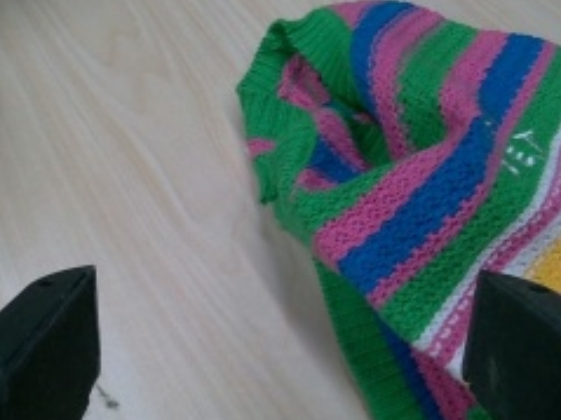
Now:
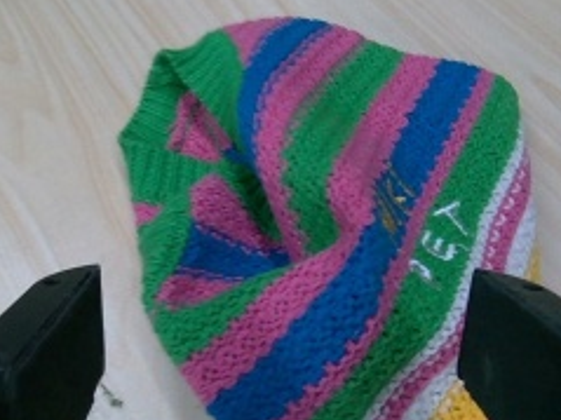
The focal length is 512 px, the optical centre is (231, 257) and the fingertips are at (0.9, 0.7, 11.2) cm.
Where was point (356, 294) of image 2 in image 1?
[468, 163]
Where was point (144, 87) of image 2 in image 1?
[256, 53]
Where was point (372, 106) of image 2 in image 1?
[455, 64]
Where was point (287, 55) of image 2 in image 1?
[388, 20]
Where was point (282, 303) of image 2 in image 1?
[404, 181]
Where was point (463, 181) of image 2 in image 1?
[536, 117]
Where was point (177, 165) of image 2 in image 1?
[286, 111]
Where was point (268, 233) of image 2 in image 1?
[369, 159]
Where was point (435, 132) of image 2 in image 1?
[510, 82]
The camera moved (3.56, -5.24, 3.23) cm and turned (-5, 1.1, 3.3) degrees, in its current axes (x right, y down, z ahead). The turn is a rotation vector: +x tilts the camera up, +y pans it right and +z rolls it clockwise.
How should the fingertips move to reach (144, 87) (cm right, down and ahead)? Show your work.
Same point in image 1: (256, 53)
Lens distortion: small
With the camera's turn undone = (256, 53) rotated by (5, -1.1, -3.3) degrees = (233, -2)
Shift in x = 233 - 144 = 89 px
Pixels from centre = 233 - 231 = 2 px
Depth = (focal length × move right - pixels from centre × move ahead) / shift = (512 × 3.56 - 2 × 3.23) / 89 = (1822.72 - 6.46) / 89 = 1816.26 / 89 = 20.4 cm
Right of the camera = (x - centre x) × depth / focal length = (144 - 231) × 20.4 / 512 = -3.5 cm
Down from the camera = (y - centre y) × depth / focal length = (87 - 257) × 20.4 / 512 = -6.8 cm
Offset = (right, down, depth) - fingertips = (-3.5, -6.8, 20.4) - (0.9, 0.7, 11.2) = (-4.4, -7.5, 9.2) cm
Would the fingertips close on that exact spot? no
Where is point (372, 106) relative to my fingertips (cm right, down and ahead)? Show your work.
Same point in image 1: (455, 64)
Lens distortion: small
With the camera's turn undone = (455, 64) rotated by (5, -1.1, -3.3) degrees = (439, 0)
Shift in y = 0 - 106 = -106 px
Pixels from centre = 0 - 257 = -257 px
Depth = (focal length × move down - pixels from centre × move ahead) / shift = (512 × (-5.24) - (-257) × 3.23) / (-106) = (-2682.88 - (-830.11)) / (-106) = -1852.77 / (-106) = 17.5 cm
Right of the camera = (x - centre x) × depth / focal length = (372 - 231) × 17.5 / 512 = 4.8 cm
Down from the camera = (y - centre y) × depth / focal length = (106 - 257) × 17.5 / 512 = -5.2 cm
Offset = (right, down, depth) - fingertips = (4.8, -5.2, 17.5) - (0.9, 0.7, 11.2) = (3.9, -5.9, 6.3) cm
Would the fingertips close on that exact spot? no
